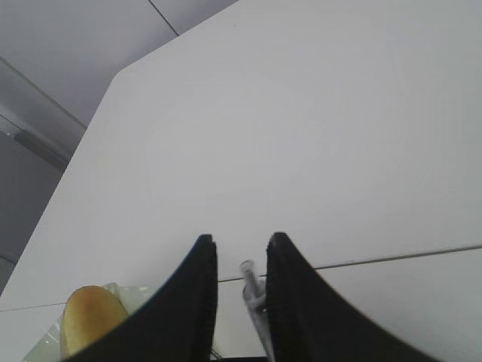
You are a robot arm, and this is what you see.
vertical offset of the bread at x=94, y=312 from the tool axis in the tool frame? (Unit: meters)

0.177 down

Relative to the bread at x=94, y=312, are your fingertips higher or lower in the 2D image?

higher

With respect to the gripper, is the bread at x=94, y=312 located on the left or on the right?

left

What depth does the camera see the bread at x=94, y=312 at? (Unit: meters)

0.326

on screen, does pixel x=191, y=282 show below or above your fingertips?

below

